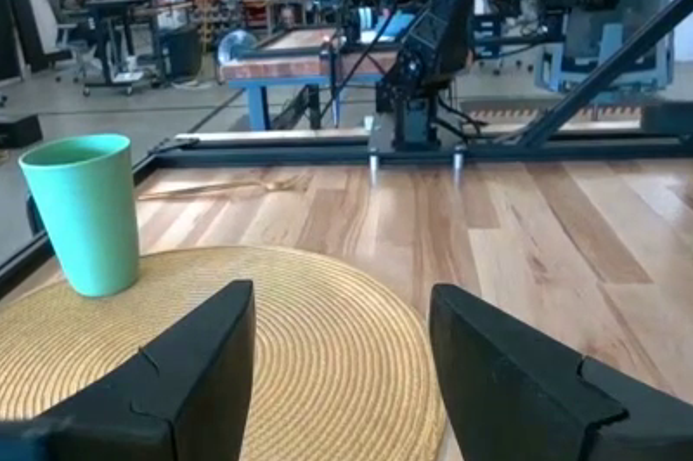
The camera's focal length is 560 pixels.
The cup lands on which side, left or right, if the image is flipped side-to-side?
right
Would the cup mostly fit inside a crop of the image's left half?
yes
